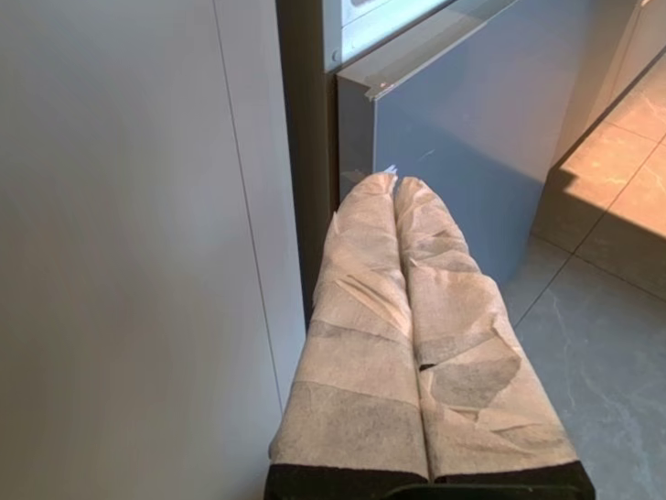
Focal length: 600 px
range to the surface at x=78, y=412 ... 55.5cm
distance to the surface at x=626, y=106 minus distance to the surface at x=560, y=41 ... 94.4cm
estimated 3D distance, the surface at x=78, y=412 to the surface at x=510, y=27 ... 62.6cm
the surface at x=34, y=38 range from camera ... 35.6cm
